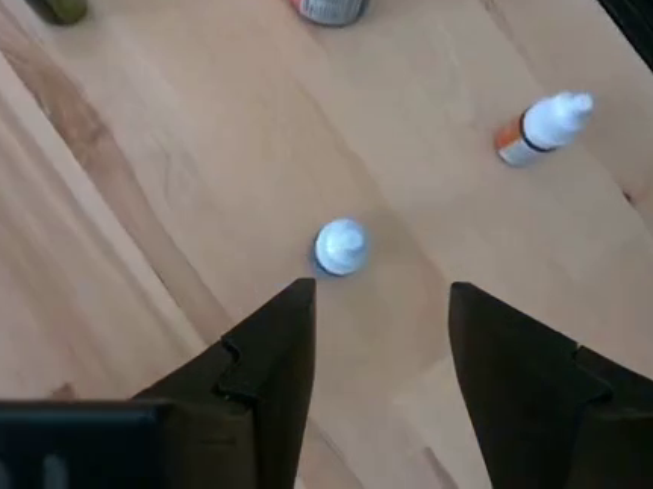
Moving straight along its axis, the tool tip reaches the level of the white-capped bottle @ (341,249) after five centimetres.
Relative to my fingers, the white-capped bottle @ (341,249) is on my left.
